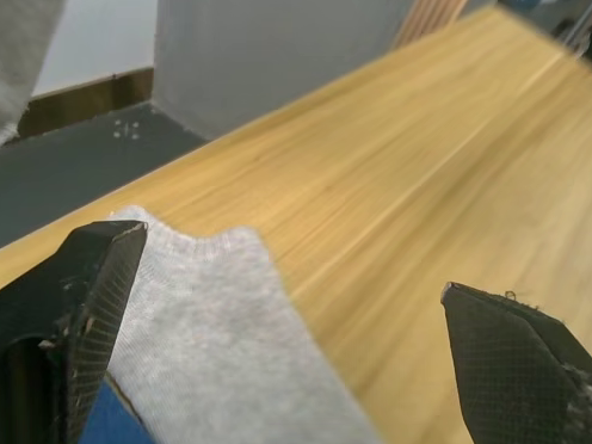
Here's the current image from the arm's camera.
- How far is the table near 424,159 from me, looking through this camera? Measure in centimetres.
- Around 31.6 centimetres.
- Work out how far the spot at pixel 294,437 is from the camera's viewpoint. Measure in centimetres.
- Roughly 18.4 centimetres from the viewpoint.
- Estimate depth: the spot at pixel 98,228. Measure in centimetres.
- Approximately 8.4 centimetres.
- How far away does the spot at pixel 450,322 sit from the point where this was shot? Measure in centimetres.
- The depth is 10.6 centimetres.
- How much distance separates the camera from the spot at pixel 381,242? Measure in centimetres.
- It's about 26.2 centimetres away.
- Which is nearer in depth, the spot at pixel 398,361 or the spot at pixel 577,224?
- The spot at pixel 398,361.
